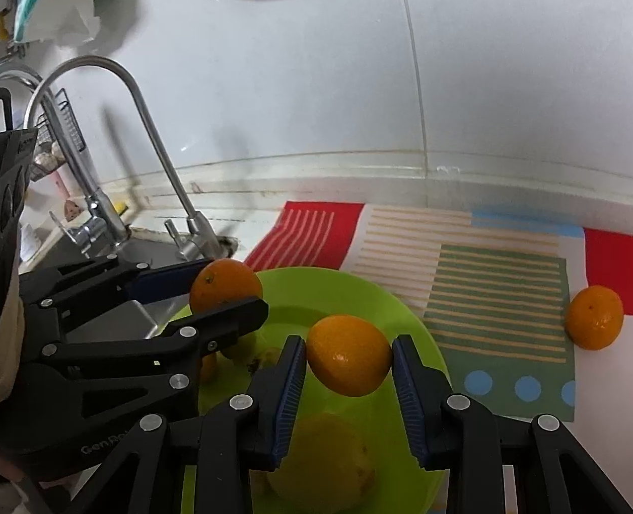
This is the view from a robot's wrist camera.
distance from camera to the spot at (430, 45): 184 mm
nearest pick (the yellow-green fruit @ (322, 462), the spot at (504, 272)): The yellow-green fruit @ (322, 462)
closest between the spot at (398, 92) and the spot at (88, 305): The spot at (88, 305)
